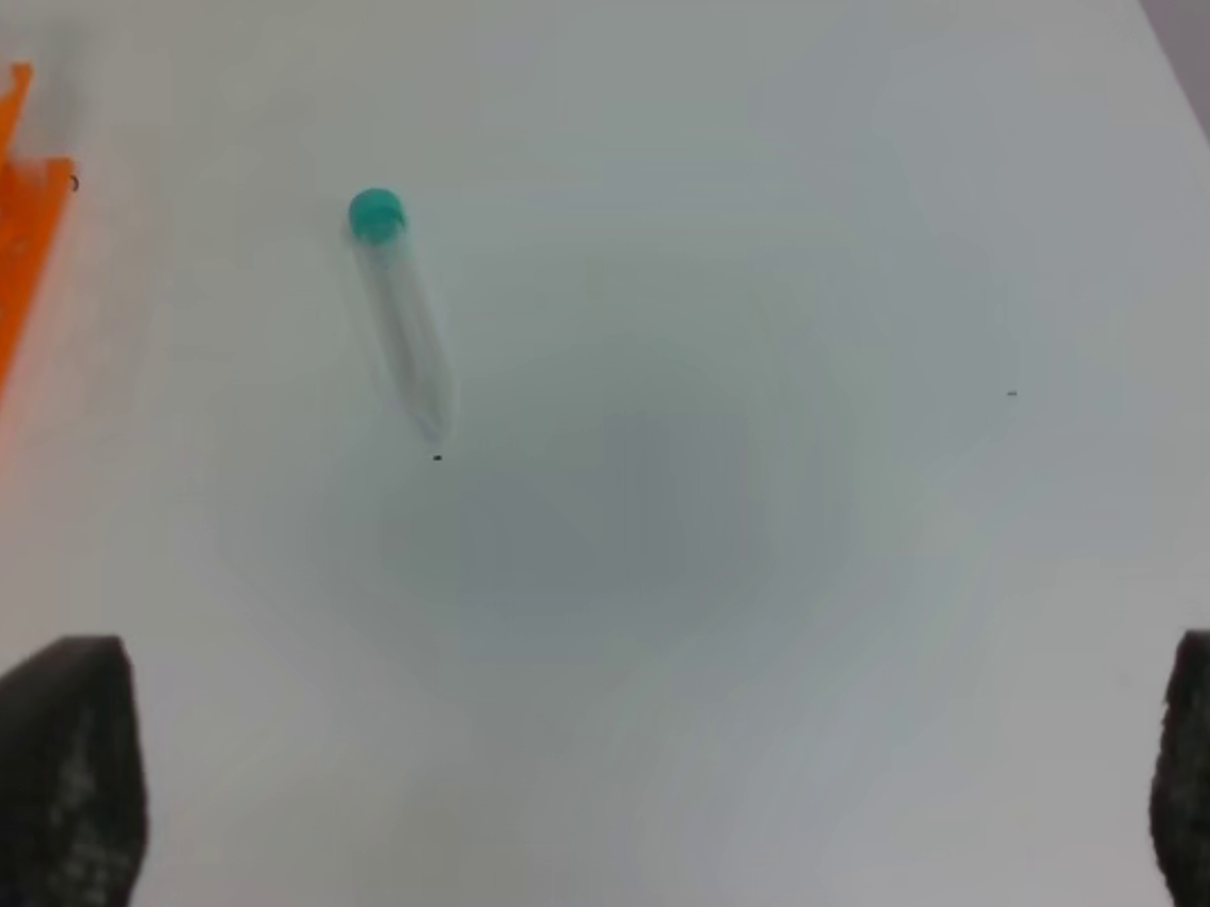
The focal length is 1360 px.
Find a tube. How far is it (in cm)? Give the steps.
Location: (398, 310)
Edge pixels: (377, 325), (429, 311)
Size in the image = √((429 - 377)² + (325 - 311)²) = 54 px
Actual size ≈ 2.0 cm
Depth = focal length · actual size / size in the image = 1360 · 2.0 / 54 = 50.4 cm
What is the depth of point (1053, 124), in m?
0.572
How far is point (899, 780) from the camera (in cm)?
39.4
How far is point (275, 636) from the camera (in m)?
0.426
